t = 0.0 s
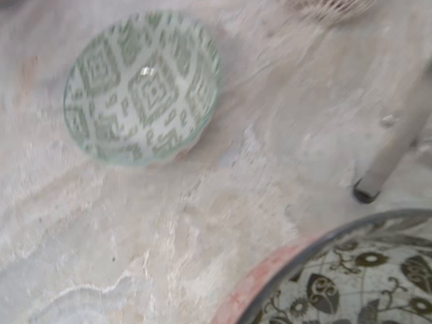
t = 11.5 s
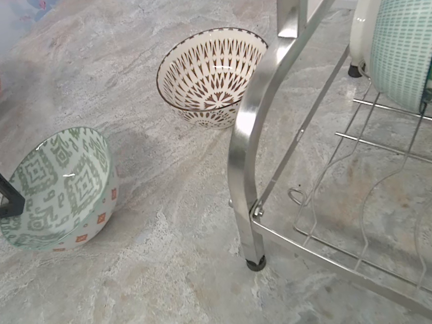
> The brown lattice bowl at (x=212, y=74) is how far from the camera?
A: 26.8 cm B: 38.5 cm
B
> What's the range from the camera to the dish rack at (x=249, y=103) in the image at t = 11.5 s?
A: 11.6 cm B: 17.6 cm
B
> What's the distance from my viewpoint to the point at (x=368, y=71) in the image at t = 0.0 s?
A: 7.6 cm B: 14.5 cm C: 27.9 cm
C
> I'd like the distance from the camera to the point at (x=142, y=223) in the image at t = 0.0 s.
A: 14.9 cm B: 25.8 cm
B
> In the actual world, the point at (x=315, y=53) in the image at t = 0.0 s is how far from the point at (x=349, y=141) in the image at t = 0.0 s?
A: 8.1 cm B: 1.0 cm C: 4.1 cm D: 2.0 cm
A
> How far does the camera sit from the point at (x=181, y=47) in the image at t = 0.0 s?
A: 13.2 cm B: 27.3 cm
B
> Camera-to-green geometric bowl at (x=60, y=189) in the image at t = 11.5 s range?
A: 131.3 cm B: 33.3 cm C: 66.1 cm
B
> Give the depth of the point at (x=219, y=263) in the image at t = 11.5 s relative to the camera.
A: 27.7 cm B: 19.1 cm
A
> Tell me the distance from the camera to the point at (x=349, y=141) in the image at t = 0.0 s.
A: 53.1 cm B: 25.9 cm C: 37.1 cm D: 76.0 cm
B
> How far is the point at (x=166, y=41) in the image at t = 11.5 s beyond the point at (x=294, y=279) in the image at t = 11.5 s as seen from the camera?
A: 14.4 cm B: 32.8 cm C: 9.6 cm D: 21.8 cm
D
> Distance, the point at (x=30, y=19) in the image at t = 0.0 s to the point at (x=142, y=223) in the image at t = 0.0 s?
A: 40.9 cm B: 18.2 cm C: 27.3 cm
C
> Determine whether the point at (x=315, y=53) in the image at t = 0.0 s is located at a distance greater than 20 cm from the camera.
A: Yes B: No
A
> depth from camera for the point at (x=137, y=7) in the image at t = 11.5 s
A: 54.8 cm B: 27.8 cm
A
